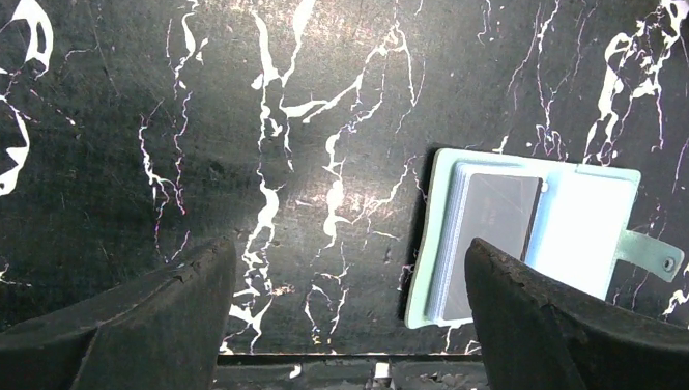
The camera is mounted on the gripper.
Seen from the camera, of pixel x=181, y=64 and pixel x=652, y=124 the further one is pixel x=652, y=124.
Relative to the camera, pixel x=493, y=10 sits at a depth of 23 centimeters.
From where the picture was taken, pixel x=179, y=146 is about 20 centimeters away.
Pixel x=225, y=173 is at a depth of 21 centimeters.
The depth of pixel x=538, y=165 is 26 centimeters.
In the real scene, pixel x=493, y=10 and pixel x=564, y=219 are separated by 13 centimeters, point to point.
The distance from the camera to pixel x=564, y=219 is 27 centimeters.
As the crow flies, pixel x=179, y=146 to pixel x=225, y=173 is 2 centimeters.
